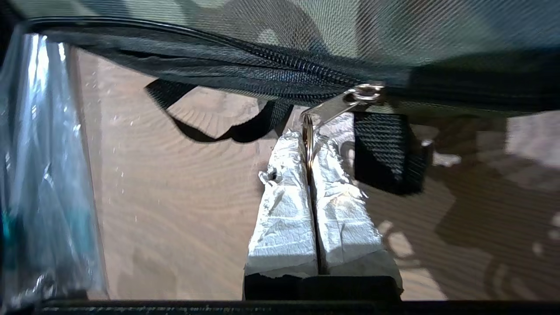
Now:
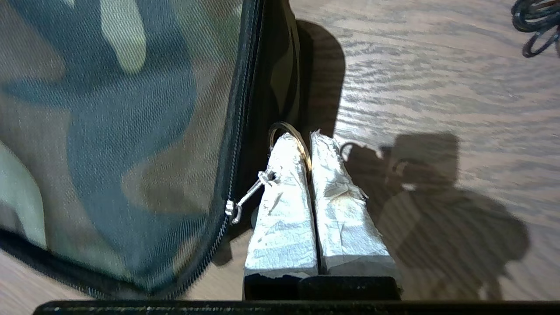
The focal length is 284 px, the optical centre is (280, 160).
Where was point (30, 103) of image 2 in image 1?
out of view
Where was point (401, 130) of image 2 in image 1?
out of view
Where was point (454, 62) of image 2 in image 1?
out of view
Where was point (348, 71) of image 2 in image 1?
out of view
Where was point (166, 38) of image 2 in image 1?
out of view
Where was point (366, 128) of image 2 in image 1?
out of view
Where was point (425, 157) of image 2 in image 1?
out of view
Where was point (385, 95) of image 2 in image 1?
out of view
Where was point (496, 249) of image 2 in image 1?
out of view
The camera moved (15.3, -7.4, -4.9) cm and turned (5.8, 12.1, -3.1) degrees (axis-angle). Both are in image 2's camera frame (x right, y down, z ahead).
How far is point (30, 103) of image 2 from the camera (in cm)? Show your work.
Match in image 1: out of view, so can't triangulate
Depth by eye ~ 14.3 cm
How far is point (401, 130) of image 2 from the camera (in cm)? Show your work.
Match in image 1: out of view, so can't triangulate
Depth by eye ~ 25.5 cm
